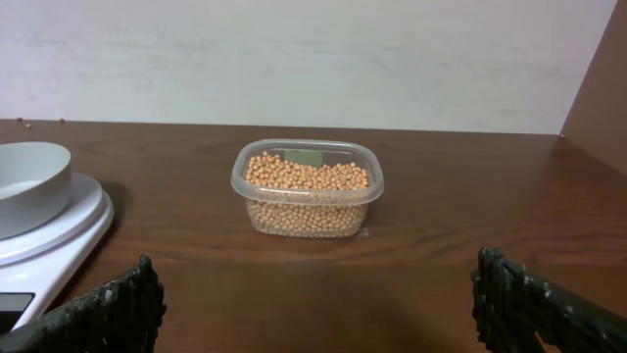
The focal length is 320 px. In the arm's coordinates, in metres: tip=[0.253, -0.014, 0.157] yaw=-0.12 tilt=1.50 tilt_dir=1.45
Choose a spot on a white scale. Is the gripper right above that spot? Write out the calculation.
White scale: at (44, 254)
Going straight down, the gripper lands: below the image
Offset right in the image ≈ -0.238 m
Offset up in the image ≈ 0.147 m
Image right, in the arm's axes = (cos(yaw), sin(yaw)) = (cos(-0.12), sin(-0.12)) = (0.993, -0.120)
Image up, in the arm's axes = (-sin(yaw), cos(yaw)) = (0.120, 0.993)
Move = offset right × image right + offset up × image up = -0.238 × (0.993, -0.120) + 0.147 × (0.120, 0.993) = (-0.219, 0.175) m
Target = tip + move = (0.253, -0.014) + (-0.219, 0.175) = (0.034, 0.161) m
Distance to move = √((-0.219)² + 0.175²) = 0.280 m
Lined up (within 0.02 m)? 0.280 ≥ 0.02, so no
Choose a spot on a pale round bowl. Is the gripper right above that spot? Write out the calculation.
Pale round bowl: at (35, 171)
Going straight down, the gripper lands: below the image
Offset right in the image ≈ -0.293 m
Offset up in the image ≈ 0.229 m
Image right, in the arm's axes = (cos(yaw), sin(yaw)) = (cos(-0.12), sin(-0.12)) = (0.993, -0.120)
Image up, in the arm's axes = (-sin(yaw), cos(yaw)) = (0.120, 0.993)
Move = offset right × image right + offset up × image up = -0.293 × (0.993, -0.120) + 0.229 × (0.120, 0.993) = (-0.263, 0.263) m
Target = tip + move = (0.253, -0.014) + (-0.263, 0.263) = (-0.010, 0.249) m
Distance to move = √((-0.263)² + 0.263²) = 0.372 m
Lined up (within 0.02 m)? 0.372 ≥ 0.02, so no
